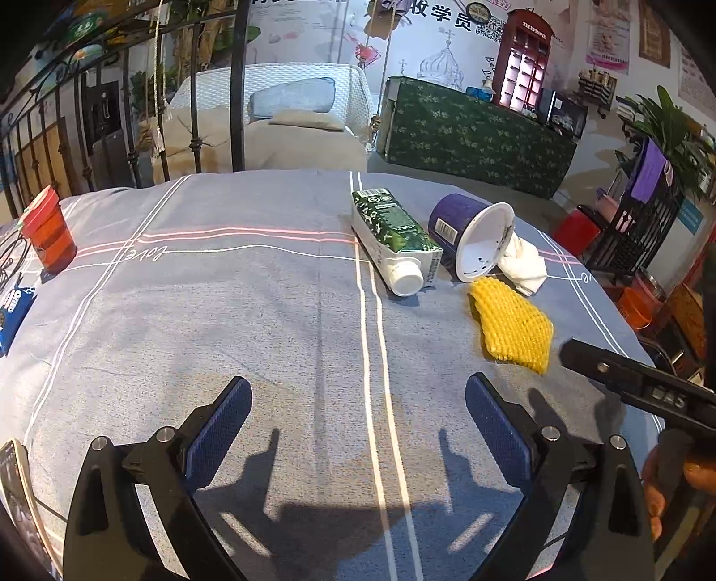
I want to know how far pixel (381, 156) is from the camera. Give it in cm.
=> 207.4cm from the camera.
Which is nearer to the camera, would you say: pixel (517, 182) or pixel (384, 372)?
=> Pixel (384, 372) is the nearer one.
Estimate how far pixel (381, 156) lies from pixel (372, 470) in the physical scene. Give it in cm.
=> approx 234.5cm
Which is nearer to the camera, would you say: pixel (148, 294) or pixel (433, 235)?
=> Pixel (148, 294) is nearer.
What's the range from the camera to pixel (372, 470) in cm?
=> Maybe 13.8cm.
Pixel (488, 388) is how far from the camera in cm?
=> Pixel (488, 388) sits about 9.4cm away.
